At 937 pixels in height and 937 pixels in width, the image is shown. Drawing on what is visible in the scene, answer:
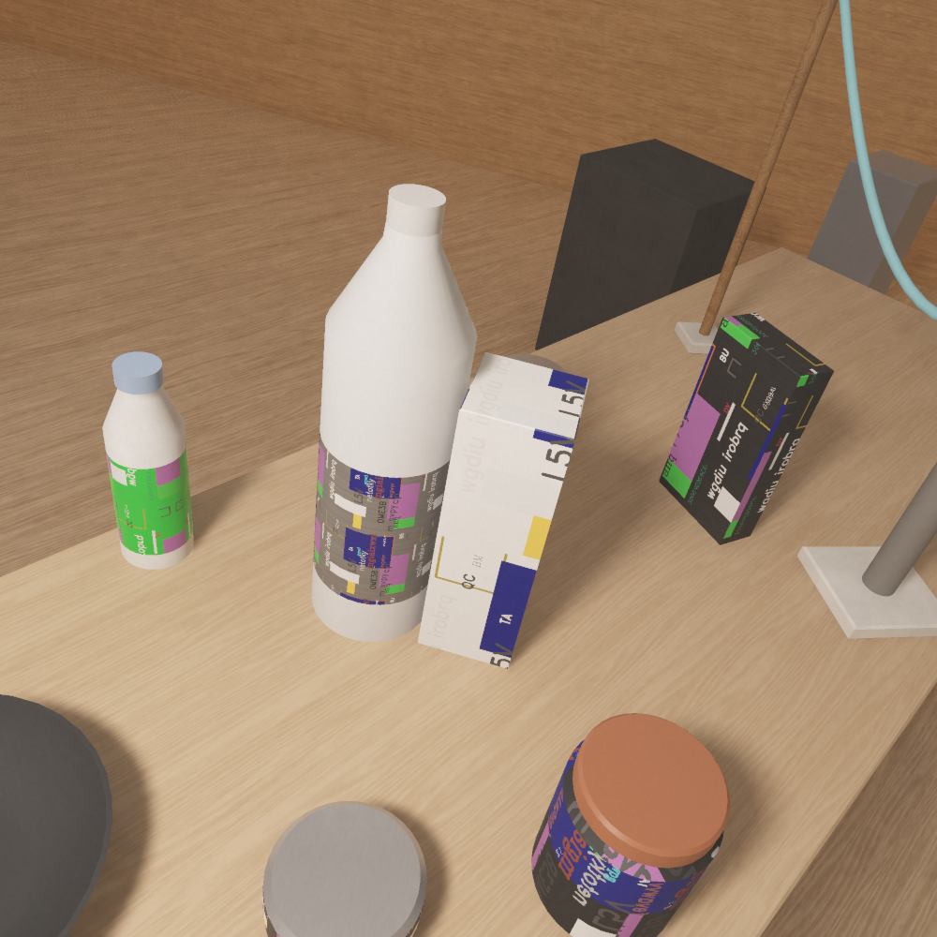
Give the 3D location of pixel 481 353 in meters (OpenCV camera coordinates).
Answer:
(0.035, -0.316, 2.298)

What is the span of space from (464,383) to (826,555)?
0.412 meters

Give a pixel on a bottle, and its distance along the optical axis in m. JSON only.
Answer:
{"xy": [389, 423], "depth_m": 0.474}

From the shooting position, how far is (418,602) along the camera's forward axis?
0.593m

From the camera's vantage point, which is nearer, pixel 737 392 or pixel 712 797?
pixel 712 797

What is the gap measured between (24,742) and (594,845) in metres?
0.323

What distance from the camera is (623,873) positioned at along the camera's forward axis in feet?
1.326

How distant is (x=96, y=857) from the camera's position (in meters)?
0.422

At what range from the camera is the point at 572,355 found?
3.117 ft

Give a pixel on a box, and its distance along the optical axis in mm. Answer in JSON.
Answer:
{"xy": [498, 504], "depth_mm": 506}

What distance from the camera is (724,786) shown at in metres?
0.425

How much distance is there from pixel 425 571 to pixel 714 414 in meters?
0.297

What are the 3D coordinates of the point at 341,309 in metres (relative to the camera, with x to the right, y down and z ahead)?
(-0.070, -0.088, 0.462)

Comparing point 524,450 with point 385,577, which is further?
point 385,577

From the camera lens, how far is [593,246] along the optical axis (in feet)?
6.834

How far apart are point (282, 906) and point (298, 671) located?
172 mm

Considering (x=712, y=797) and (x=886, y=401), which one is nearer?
(x=712, y=797)

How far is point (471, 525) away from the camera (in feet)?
1.711

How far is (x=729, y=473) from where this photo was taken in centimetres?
70.8
